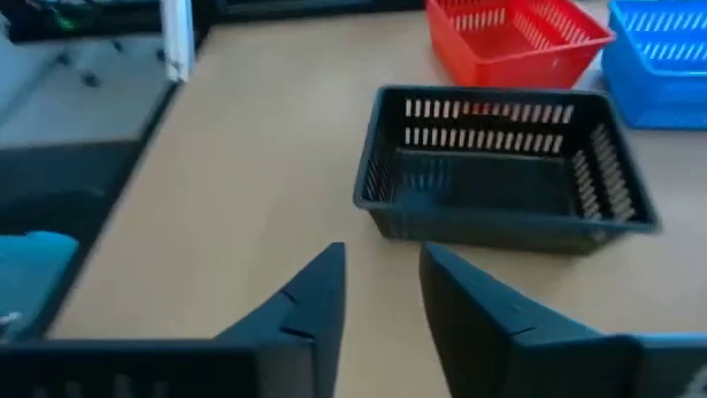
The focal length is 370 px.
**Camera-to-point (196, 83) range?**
roughly 42.3 centimeters

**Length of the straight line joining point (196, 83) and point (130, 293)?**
roughly 25.8 centimeters

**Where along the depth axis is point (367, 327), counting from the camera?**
roughly 22.6 centimeters

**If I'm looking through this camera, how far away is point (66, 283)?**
roughly 26.7 centimeters

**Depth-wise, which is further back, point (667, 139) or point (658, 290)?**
point (667, 139)

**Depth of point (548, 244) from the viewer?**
roughly 22.8 centimeters

